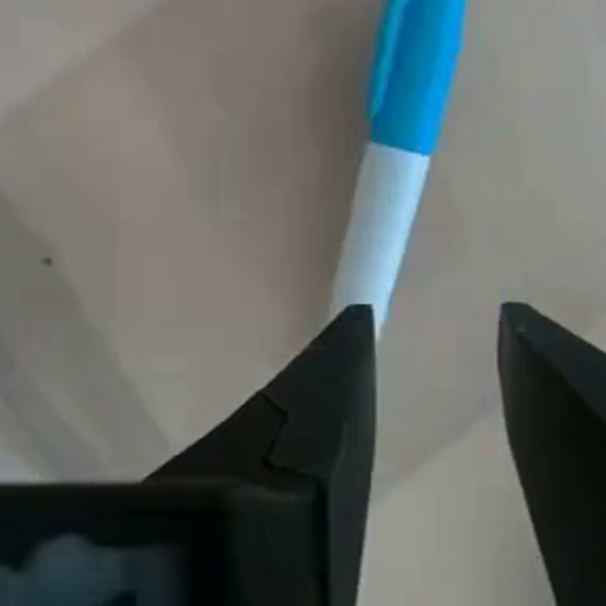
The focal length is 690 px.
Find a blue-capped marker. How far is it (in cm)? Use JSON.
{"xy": [418, 49], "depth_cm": 12.2}
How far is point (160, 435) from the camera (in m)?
0.135
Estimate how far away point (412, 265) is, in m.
0.144
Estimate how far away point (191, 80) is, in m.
0.124
